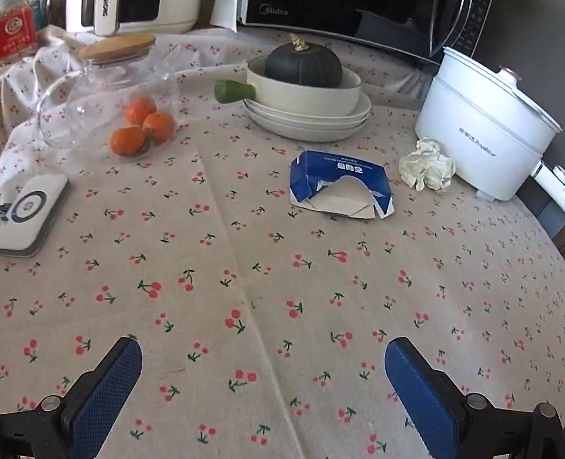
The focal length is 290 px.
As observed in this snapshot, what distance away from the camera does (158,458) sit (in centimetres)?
11.9

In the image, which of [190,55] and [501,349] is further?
[190,55]

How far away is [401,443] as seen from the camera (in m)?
0.147

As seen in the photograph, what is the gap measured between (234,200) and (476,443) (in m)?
0.254

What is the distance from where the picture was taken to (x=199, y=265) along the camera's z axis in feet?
0.701

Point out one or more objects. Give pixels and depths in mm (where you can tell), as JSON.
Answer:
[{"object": "cherry-print tablecloth", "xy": [255, 297], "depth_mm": 206}, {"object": "dark squash", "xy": [304, 67], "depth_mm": 318}, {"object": "white electric pot", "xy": [483, 126], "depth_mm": 320}, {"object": "glass jar", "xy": [108, 97]}, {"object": "crumpled white paper wad", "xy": [426, 165], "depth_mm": 331}]

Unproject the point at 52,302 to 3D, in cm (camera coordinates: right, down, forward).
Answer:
(-17.3, 5.1, 16.5)

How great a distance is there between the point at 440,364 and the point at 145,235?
263 millimetres

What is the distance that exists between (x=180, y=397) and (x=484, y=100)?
0.469 m

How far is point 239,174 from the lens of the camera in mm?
296

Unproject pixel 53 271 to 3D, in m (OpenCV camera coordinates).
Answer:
(-0.184, 0.029, 0.181)

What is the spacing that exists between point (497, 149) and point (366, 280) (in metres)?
0.303

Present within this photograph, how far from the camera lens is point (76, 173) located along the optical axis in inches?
10.09

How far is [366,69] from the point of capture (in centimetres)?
46.2

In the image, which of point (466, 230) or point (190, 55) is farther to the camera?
point (190, 55)

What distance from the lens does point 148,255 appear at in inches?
8.27

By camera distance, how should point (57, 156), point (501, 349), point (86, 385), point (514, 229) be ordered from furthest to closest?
point (514, 229), point (57, 156), point (501, 349), point (86, 385)

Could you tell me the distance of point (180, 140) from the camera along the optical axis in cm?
32.0
